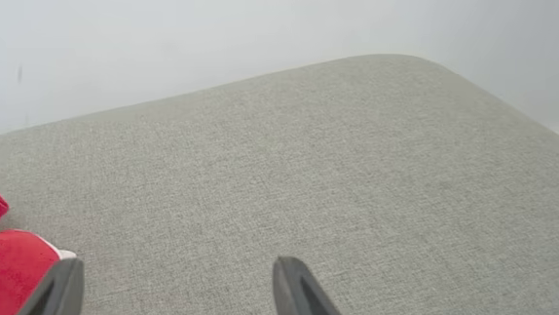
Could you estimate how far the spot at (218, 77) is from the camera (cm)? 62.3 cm
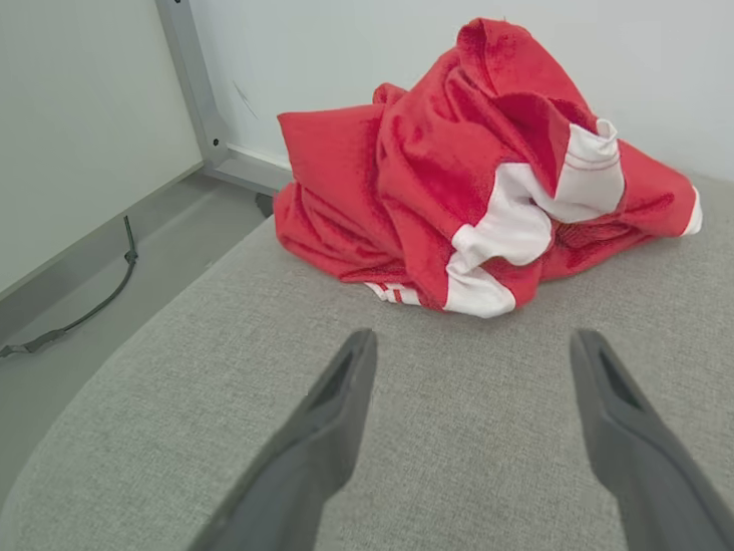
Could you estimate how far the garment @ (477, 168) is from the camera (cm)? 22.9 cm
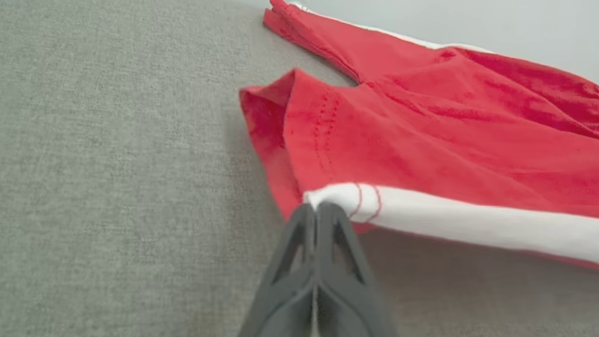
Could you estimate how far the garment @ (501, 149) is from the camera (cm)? 26.5 cm
